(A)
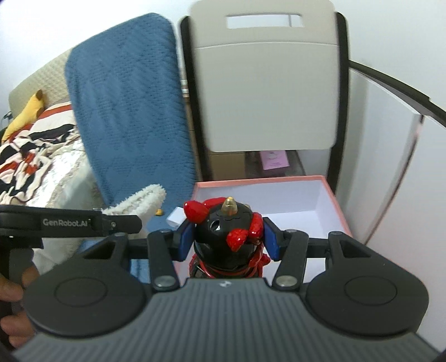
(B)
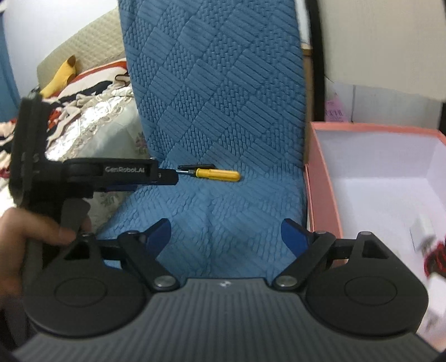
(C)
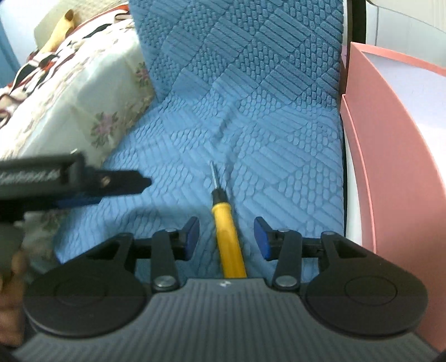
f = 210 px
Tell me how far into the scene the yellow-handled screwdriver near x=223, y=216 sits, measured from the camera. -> Approximately 0.206 meters
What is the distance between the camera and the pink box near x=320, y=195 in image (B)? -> Approximately 0.233 meters
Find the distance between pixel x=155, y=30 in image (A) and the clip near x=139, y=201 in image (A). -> Approximately 0.352 meters
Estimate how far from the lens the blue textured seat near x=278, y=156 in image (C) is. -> Approximately 0.272 meters
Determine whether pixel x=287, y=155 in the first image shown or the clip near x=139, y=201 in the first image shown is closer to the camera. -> The clip near x=139, y=201 in the first image shown
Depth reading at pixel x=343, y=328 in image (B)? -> Approximately 0.033 meters
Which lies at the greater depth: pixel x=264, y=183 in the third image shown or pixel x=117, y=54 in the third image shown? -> Pixel x=117, y=54 in the third image shown
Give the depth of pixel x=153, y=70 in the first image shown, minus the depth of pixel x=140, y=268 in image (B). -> 0.324 meters
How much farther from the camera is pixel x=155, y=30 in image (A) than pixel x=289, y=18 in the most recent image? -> 0.107 meters
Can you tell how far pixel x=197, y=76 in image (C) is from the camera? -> Approximately 0.364 meters
